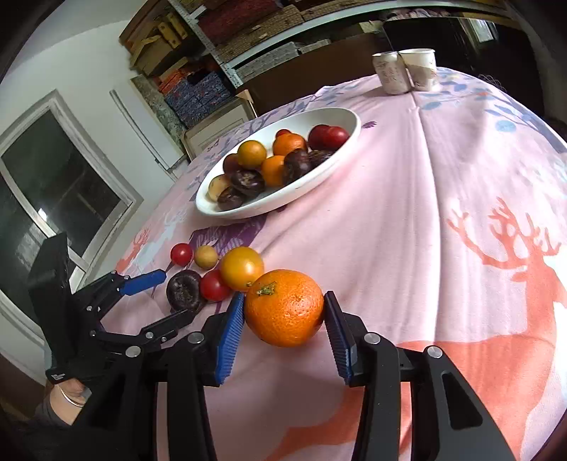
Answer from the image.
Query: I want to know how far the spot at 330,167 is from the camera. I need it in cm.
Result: Roughly 19.4 cm
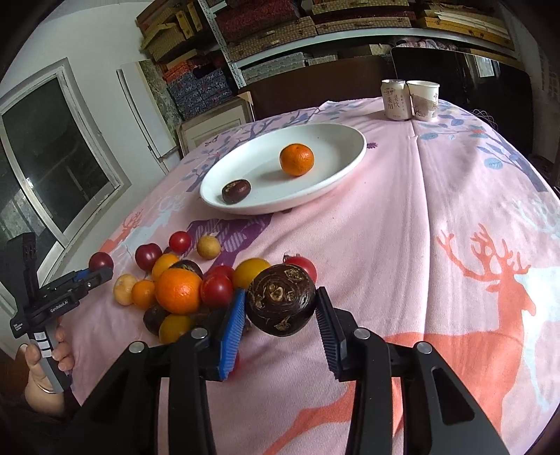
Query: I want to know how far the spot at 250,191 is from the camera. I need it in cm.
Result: Roughly 30.2 cm
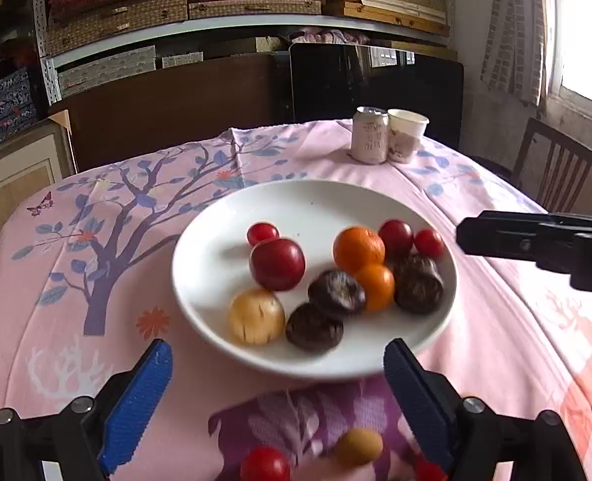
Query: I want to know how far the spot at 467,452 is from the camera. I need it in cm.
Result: Roughly 5.0 cm
